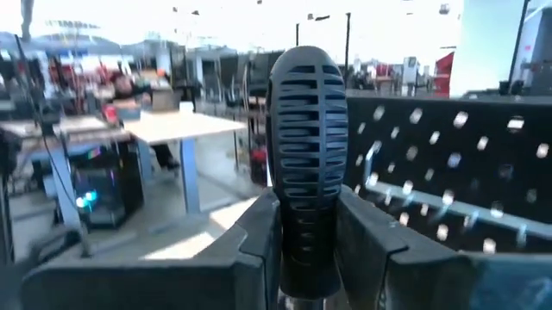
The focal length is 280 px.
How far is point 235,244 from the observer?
0.063 m

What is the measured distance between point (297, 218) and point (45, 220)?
2.887 meters

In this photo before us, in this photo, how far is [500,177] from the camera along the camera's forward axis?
155mm

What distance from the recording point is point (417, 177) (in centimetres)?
18.8

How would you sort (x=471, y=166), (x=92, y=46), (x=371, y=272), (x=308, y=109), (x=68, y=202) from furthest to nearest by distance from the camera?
(x=92, y=46) → (x=68, y=202) → (x=471, y=166) → (x=308, y=109) → (x=371, y=272)

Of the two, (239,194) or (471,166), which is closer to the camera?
(471,166)

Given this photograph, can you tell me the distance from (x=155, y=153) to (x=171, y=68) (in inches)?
86.89

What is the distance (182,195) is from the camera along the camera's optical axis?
269.7 centimetres

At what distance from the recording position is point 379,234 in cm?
6.6

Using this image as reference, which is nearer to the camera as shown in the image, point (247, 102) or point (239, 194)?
point (239, 194)

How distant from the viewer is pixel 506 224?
155 millimetres

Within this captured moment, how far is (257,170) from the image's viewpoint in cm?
296.6

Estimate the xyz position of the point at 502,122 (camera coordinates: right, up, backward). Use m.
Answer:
(0.125, 0.017, -0.152)

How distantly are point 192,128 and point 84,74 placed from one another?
2.974m

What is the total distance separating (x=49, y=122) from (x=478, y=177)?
2.010 metres

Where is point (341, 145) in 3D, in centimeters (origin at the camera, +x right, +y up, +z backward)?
(2.2, 0.3, -9.2)

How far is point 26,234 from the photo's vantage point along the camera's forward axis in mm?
2034

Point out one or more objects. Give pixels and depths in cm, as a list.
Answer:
- board (448, 172): 17.4 cm
- dark grey ribbed screwdriver handle (307, 130): 8.9 cm
